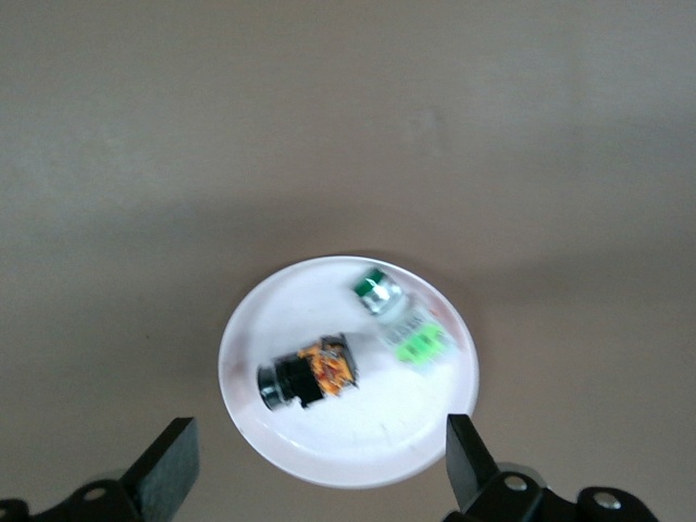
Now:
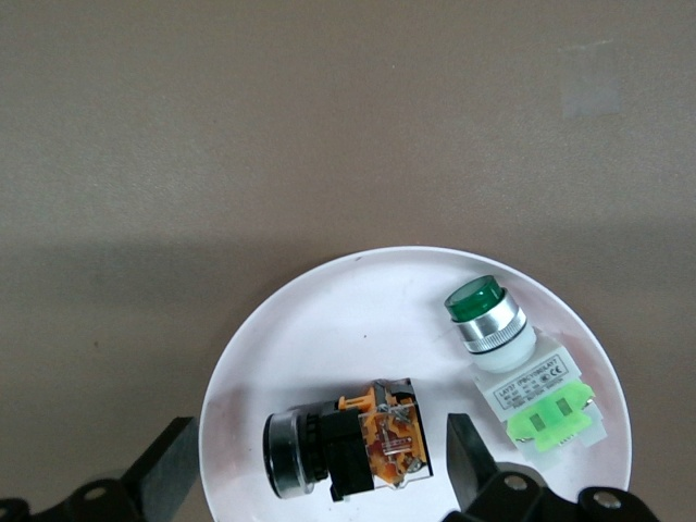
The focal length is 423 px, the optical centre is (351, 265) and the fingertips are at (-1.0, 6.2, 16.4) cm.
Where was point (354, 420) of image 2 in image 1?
[306, 362]
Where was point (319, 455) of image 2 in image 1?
[289, 384]
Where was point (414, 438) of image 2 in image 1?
[343, 368]
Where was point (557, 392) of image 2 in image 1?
[419, 331]
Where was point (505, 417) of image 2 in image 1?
[391, 348]
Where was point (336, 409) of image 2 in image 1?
[296, 356]
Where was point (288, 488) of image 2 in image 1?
[276, 405]
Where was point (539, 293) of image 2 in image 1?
[405, 274]
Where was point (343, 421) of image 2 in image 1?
[300, 364]
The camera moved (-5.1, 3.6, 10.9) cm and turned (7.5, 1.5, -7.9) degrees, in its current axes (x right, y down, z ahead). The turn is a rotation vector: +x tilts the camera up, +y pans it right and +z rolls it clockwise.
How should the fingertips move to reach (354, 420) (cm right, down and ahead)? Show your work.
Match in image 1: (306, 362)
Lens distortion: small
Without the rotation = (306, 362) rotated by (-7.5, -1.5, 7.9) degrees = (275, 414)
Parallax in x = 275 - 354 = -79 px
Pixels from centre = 275 - 351 = -76 px
Depth = (focal length × move right - pixels from centre × move ahead) / parallax = (423 × (-5.1) - (-76) × 10.9) / (-79) = (-2157.3 - (-828.4)) / (-79) = -1328.9 / (-79) = 16.8 cm
Right of the camera = (x - centre x) × depth / focal length = (354 - 351) × 16.8 / 423 = 0.1 cm
Down from the camera = (y - centre y) × depth / focal length = (420 - 265) × 16.8 / 423 = 6.2 cm
Offset = (right, down, depth) - fingertips = (0.1, 6.2, 16.8) - (-1.0, 6.2, 16.4) = (1.1, 0.0, 0.4) cm
Between the fingers? yes
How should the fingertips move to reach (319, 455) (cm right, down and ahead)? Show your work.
Match in image 1: (289, 384)
Lens distortion: small
Without the rotation = (289, 384) rotated by (-7.5, -1.5, 7.9) degrees = (254, 436)
Parallax in x = 254 - 319 = -65 px
Pixels from centre = 254 - 351 = -97 px
Depth = (focal length × move right - pixels from centre × move ahead) / parallax = (423 × (-5.1) - (-97) × 10.9) / (-65) = (-2157.3 - (-1057.3)) / (-65) = -1100 / (-65) = 16.9 cm
Right of the camera = (x - centre x) × depth / focal length = (319 - 351) × 16.9 / 423 = -1.3 cm
Down from the camera = (y - centre y) × depth / focal length = (455 - 265) × 16.9 / 423 = 7.6 cm
Offset = (right, down, depth) - fingertips = (-1.3, 7.6, 16.9) - (-1.0, 6.2, 16.4) = (-0.3, 1.4, 0.5) cm
Between the fingers? maybe
